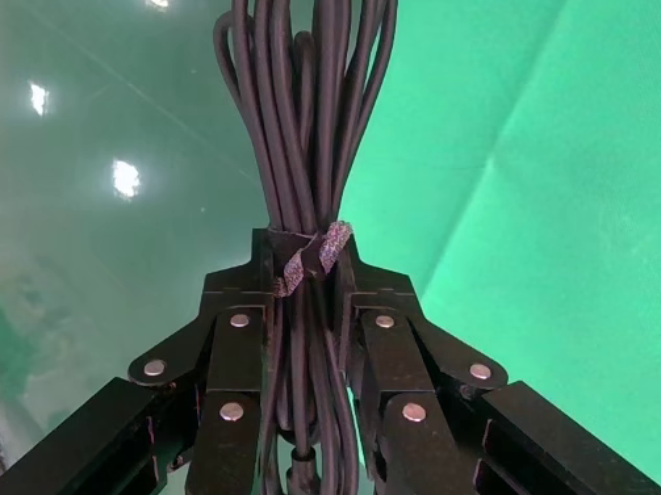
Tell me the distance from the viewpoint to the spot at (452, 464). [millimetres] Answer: 85 millimetres
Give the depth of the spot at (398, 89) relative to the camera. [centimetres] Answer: 38.2 centimetres
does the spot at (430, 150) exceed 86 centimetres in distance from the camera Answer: Nope
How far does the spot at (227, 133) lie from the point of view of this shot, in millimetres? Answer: 493 millimetres
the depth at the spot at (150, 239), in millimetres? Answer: 623 millimetres
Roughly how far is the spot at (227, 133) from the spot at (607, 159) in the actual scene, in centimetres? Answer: 29.8 centimetres
